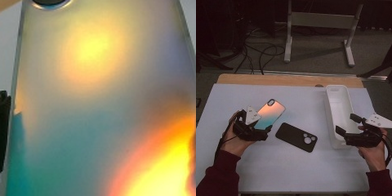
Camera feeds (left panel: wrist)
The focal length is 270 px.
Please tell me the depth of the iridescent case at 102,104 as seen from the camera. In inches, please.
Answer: 3
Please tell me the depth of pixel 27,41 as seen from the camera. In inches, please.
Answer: 4
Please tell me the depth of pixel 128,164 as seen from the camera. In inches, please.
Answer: 3
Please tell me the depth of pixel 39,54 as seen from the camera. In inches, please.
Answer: 4
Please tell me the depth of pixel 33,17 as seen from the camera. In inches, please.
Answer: 4
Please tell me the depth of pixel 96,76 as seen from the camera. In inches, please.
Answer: 4
